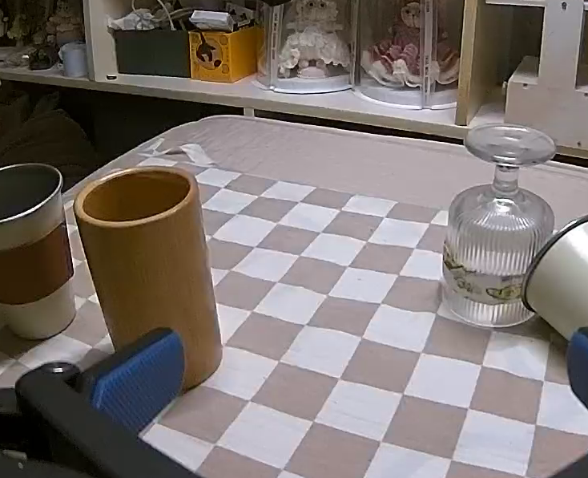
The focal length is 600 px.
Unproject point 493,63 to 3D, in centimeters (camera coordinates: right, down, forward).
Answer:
(30.3, -26.7, 85.1)

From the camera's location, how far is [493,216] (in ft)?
1.23

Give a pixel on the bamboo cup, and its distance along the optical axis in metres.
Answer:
[148, 270], 0.313 metres

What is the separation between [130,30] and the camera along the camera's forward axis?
3.488 ft

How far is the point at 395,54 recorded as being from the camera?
88.5cm

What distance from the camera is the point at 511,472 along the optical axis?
0.941 feet

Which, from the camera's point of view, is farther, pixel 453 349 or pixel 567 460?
pixel 453 349

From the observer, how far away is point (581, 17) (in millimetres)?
646

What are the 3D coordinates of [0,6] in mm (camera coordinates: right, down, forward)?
(-792, -577, 1350)

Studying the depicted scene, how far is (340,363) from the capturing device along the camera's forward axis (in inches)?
14.75

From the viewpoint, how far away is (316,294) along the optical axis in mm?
439

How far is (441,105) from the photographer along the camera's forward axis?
86.7 centimetres

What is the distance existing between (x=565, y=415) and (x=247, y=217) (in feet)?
1.05

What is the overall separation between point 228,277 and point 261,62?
0.64m

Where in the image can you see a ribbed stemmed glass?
[497, 242]

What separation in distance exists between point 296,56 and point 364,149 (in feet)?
0.88

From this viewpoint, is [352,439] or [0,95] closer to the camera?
[352,439]

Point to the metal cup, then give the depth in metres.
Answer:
[16,250], 0.356 metres

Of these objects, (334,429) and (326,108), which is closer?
(334,429)

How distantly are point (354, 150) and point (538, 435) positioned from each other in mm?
532
